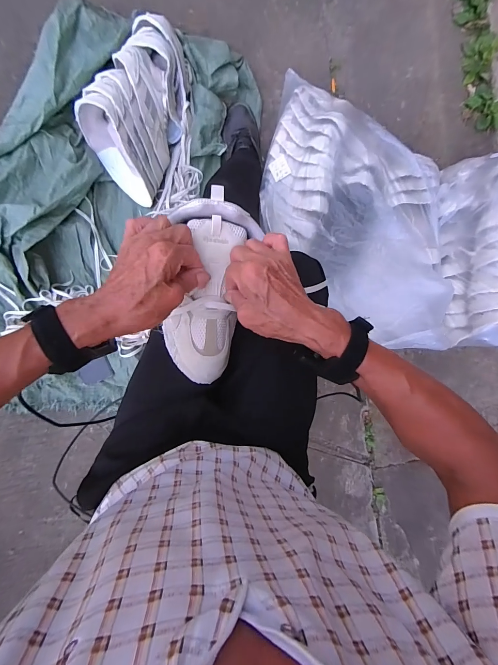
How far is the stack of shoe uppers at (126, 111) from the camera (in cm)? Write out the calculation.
Endpoints: (144, 14), (149, 209)
Actual size ≈ 45.2 cm
Size in the image = sqrt((149 - 144)^2 + (209 - 14)^2) = 195 px
Focal length ≈ 290 px
Depth = focal length * actual size / size in the image = 290 * 45.2 / 195 = 67.2 cm
